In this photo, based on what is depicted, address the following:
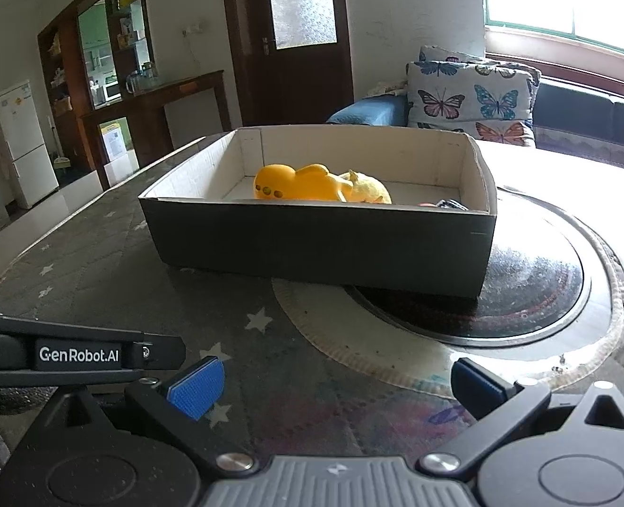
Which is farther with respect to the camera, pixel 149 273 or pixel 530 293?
pixel 149 273

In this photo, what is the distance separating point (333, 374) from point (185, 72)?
2749 millimetres

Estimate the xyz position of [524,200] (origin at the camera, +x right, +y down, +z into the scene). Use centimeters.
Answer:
(24.9, -6.7, 36.0)

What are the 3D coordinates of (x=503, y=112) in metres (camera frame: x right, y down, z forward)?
(0.835, -0.650, 1.313)

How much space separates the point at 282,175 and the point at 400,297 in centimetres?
12.4

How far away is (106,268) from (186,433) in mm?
345

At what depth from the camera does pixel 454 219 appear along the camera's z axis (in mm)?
206

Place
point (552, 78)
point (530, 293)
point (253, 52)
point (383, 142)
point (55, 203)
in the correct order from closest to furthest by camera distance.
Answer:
1. point (530, 293)
2. point (383, 142)
3. point (552, 78)
4. point (253, 52)
5. point (55, 203)

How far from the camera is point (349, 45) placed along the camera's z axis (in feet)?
5.844

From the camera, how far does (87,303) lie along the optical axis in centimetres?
29.5

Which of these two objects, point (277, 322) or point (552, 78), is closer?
point (277, 322)

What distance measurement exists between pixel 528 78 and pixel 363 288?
5.201 feet

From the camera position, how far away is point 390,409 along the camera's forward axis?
178 mm

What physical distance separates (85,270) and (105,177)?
230.0 centimetres

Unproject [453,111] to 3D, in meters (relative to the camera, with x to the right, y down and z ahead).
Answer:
(0.624, -0.651, 1.405)

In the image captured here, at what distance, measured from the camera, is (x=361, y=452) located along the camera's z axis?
0.159 m

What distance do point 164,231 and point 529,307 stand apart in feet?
0.997

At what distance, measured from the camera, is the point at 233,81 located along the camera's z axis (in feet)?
7.272

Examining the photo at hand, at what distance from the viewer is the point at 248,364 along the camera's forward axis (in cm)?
21.6

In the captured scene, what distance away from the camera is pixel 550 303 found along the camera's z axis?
0.737 feet

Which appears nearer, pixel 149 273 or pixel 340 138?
pixel 149 273

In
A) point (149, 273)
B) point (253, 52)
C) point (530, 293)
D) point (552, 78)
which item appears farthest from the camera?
point (253, 52)

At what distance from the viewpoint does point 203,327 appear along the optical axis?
0.249 metres
